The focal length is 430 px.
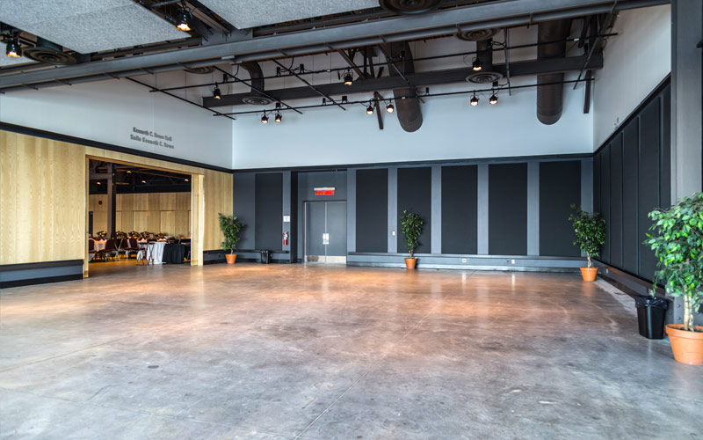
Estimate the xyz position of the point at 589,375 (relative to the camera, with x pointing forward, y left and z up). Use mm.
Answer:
(3934, -2189, -1428)

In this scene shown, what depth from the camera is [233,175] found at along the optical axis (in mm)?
16875

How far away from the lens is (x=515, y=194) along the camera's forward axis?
44.4 ft

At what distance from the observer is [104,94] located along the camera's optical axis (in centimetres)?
1151

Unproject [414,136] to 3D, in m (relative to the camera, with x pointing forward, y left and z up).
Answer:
(14.48, -2.13, 2.81)

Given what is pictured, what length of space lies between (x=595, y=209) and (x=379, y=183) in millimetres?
6687

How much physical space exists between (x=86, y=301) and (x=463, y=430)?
7.45m

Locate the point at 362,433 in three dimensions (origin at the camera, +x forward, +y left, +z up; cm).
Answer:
(282, -7, -141)

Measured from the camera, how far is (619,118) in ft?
29.9

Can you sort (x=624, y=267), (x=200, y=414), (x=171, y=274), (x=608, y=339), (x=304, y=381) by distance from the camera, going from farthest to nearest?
(x=171, y=274), (x=624, y=267), (x=608, y=339), (x=304, y=381), (x=200, y=414)

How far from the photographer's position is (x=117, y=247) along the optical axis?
17.4 meters

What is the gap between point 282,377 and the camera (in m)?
3.85

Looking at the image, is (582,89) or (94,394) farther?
(582,89)

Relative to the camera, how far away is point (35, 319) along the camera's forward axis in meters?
6.30

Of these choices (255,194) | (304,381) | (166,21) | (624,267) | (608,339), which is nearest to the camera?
(304,381)

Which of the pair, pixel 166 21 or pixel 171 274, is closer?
pixel 166 21

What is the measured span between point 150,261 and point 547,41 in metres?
14.6

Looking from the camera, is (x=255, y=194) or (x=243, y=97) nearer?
(x=243, y=97)

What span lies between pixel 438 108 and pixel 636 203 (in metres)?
7.69

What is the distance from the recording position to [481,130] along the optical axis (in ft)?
45.1

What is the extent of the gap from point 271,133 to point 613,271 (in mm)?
11973

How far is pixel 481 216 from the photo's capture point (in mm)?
13812

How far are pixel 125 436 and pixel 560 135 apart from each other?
13519 millimetres
